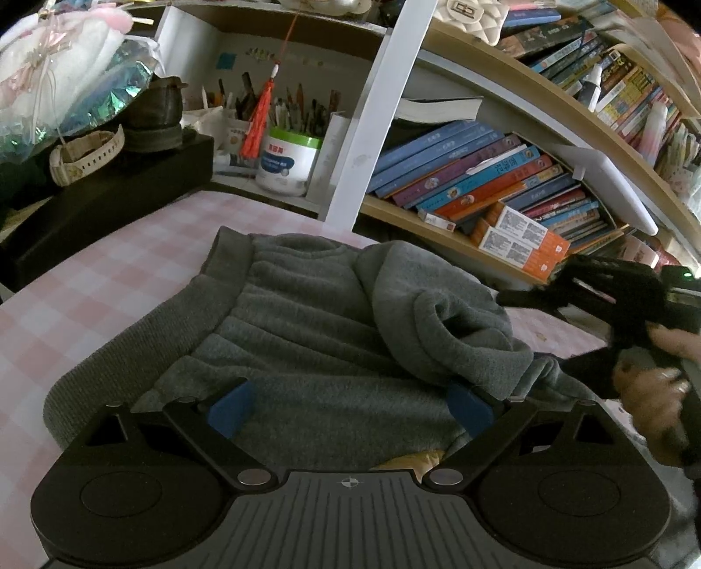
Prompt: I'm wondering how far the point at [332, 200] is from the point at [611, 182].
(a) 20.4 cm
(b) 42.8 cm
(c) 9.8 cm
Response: b

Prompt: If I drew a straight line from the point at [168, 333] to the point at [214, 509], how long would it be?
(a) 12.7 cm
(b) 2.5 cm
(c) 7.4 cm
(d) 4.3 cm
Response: a

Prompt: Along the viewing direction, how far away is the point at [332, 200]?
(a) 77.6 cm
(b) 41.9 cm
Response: b

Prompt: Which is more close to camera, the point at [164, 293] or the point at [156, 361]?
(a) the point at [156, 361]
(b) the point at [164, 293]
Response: a

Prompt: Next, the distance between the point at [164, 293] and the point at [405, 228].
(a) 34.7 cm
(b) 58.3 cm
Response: a

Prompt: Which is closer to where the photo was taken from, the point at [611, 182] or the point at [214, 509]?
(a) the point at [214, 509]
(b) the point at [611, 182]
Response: a

